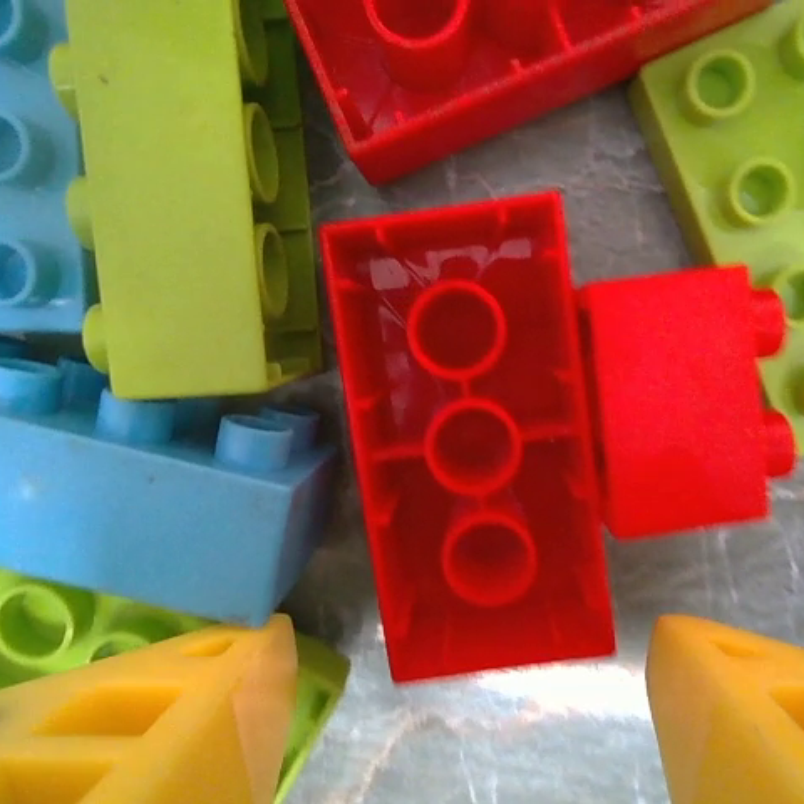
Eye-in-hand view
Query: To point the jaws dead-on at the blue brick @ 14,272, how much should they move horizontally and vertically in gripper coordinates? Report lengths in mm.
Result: To center the blue brick @ 14,272 on the tool axis, the gripper moves 63 mm left and 49 mm up.
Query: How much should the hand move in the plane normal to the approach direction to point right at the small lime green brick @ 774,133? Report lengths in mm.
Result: It's 44 mm right and 66 mm up in the gripper's frame.
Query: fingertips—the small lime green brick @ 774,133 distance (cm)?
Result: Close to 8.6 cm.
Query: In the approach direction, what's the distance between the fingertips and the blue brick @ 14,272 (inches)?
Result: It's 0.7 in.
